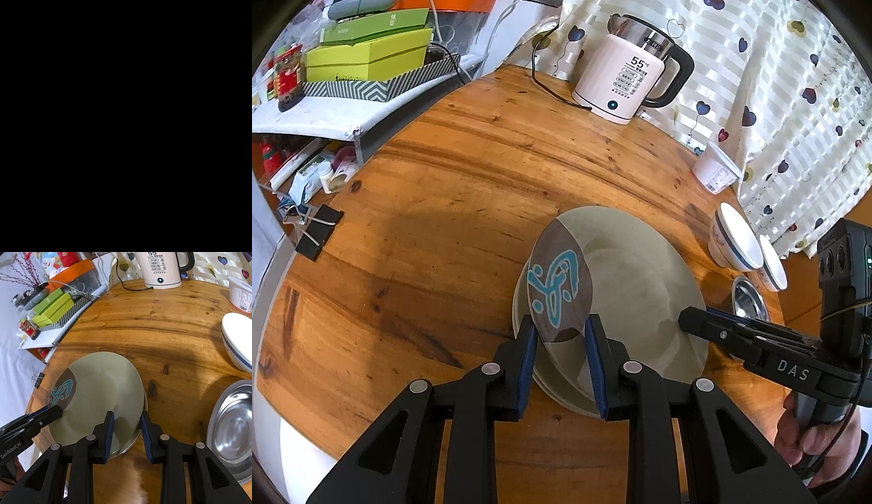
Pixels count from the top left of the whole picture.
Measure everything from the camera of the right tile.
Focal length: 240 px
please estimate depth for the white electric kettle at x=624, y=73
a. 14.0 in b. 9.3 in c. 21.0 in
a
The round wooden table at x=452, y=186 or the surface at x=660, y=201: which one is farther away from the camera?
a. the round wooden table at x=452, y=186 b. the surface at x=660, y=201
b
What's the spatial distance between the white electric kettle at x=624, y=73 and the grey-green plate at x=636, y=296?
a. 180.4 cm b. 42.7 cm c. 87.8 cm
b
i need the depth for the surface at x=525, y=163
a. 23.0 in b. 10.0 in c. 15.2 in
b
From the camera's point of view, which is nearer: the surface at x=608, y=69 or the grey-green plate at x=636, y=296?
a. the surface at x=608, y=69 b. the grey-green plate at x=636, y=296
b
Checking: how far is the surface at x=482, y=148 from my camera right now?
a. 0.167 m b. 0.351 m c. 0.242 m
c
